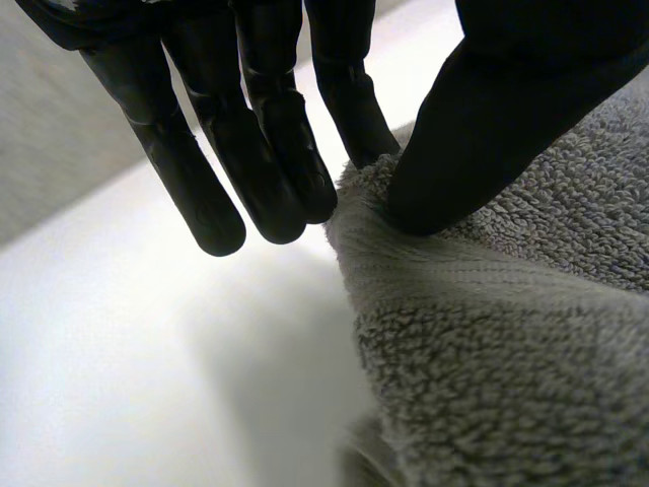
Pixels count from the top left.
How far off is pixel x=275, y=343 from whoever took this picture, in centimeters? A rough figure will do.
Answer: 21 centimeters
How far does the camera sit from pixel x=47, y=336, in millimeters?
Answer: 297 millimeters
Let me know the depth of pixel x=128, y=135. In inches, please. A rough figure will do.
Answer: 22 inches
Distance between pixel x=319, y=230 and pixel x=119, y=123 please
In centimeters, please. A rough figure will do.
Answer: 43 centimeters
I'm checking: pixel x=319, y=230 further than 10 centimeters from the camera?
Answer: yes
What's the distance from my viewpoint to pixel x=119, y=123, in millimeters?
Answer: 550 millimeters
